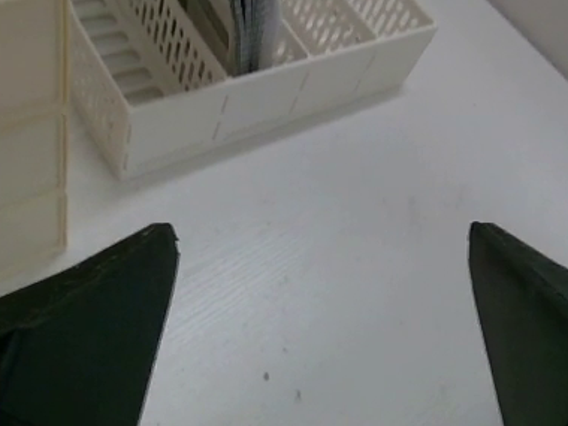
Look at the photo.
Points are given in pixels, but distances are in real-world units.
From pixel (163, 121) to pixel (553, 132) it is 19 inches.
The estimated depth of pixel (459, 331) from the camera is 19 inches.
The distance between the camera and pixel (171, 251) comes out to 6 inches.
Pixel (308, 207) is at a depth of 20 inches.
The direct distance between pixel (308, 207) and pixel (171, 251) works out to 14 inches.
